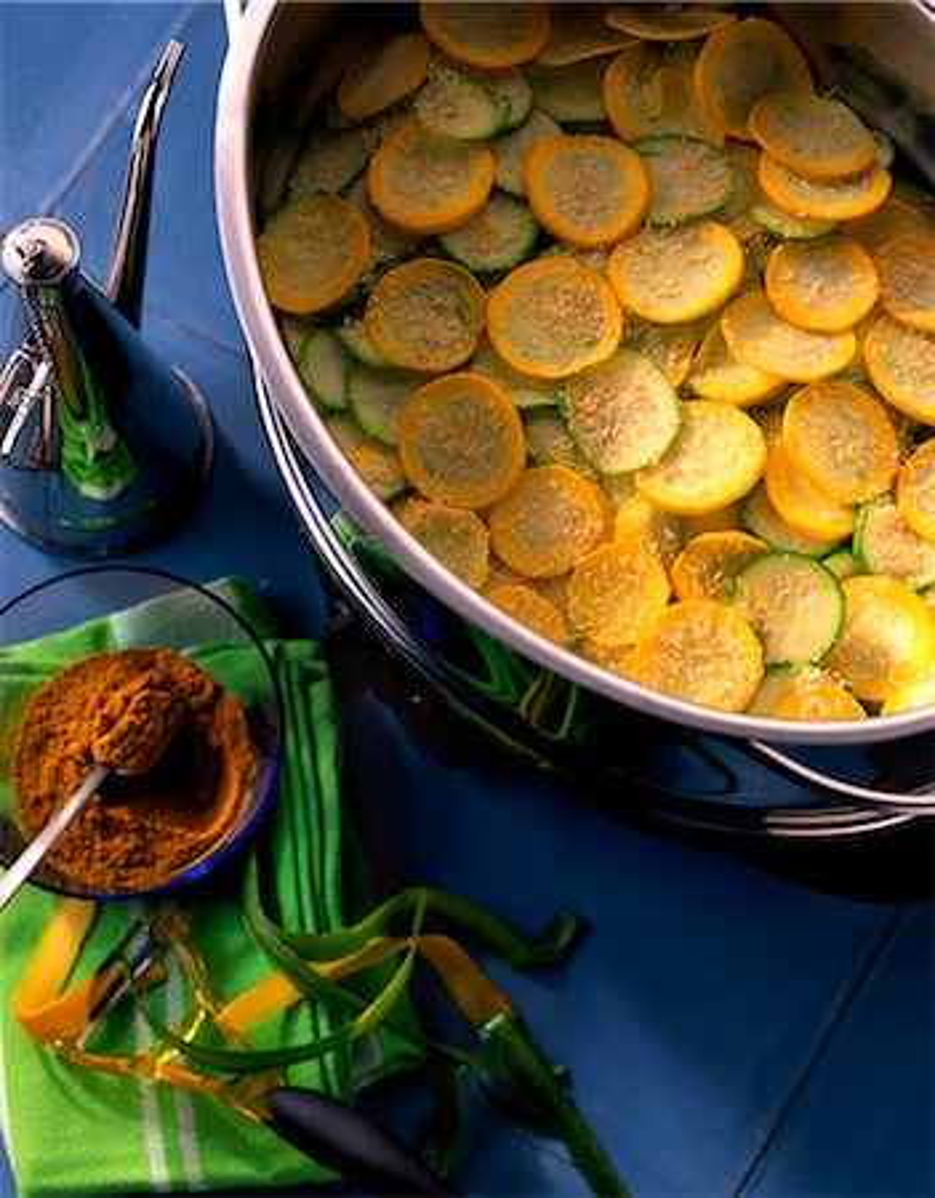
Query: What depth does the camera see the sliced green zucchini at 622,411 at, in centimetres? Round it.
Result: 92cm
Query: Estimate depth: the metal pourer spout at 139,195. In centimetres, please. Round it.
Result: 93cm
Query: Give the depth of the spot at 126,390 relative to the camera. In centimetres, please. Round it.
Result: 98cm
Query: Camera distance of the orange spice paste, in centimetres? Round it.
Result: 97cm
